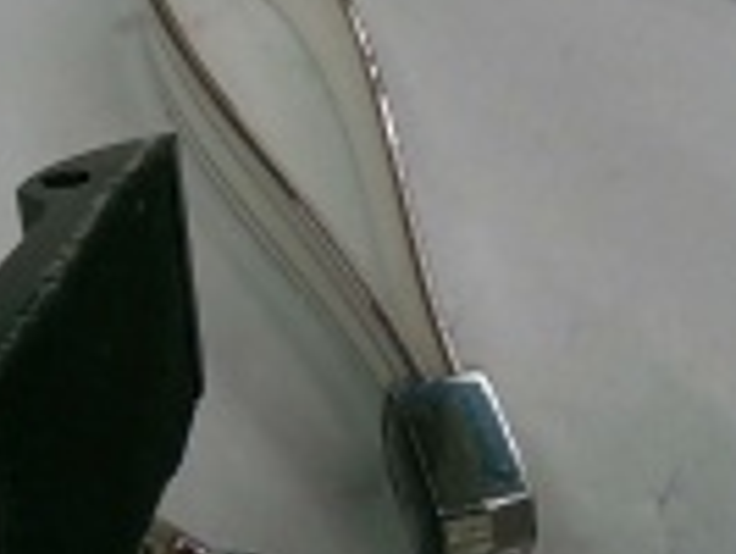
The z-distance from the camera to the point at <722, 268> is thirteen centimetres.
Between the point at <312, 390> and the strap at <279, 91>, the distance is four centimetres.
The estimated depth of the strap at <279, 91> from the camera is fourteen centimetres.
